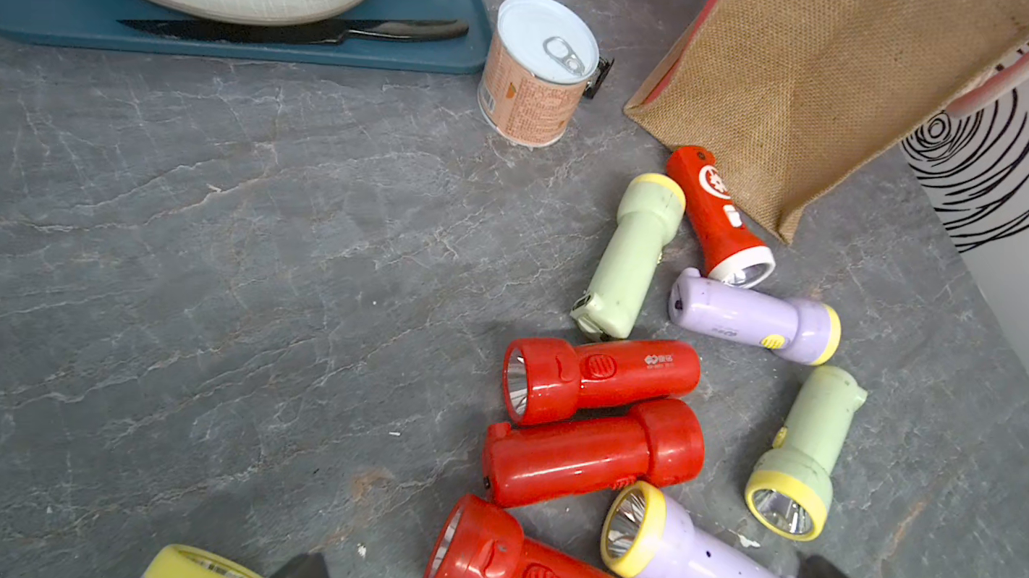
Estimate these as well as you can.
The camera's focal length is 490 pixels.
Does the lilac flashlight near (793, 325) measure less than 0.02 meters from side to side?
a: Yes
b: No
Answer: b
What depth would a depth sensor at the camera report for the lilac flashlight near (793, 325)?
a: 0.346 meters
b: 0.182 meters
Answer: a
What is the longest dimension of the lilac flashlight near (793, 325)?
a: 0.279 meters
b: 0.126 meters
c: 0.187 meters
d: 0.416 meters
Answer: b
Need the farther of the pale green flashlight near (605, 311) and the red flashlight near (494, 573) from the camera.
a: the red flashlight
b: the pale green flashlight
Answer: b
